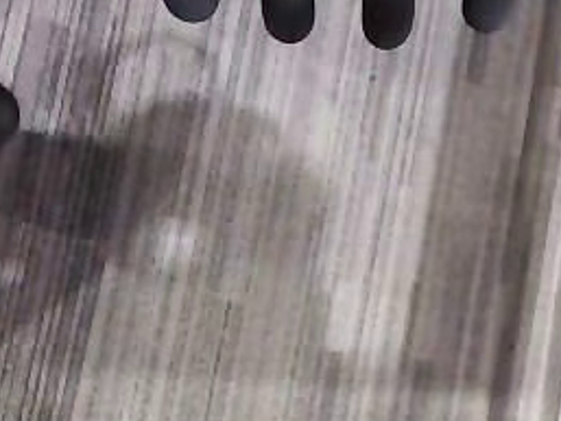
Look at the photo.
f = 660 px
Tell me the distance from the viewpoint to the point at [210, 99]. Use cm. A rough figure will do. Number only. 63
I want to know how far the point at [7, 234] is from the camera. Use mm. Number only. 589
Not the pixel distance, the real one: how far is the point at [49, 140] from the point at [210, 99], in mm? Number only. 143
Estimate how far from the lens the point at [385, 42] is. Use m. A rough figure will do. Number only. 0.17
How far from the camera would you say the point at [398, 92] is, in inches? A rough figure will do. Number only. 27
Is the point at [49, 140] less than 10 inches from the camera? nope
